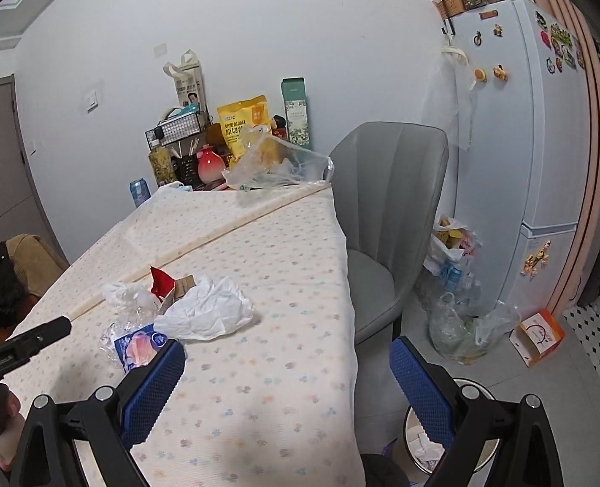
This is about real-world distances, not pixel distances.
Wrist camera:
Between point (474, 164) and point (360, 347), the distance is 973 millimetres.
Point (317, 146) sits 1087 millimetres from the camera.
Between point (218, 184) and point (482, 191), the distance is 1088 millimetres.
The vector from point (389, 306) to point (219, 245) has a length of 481 millimetres.
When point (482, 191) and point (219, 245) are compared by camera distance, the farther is point (482, 191).
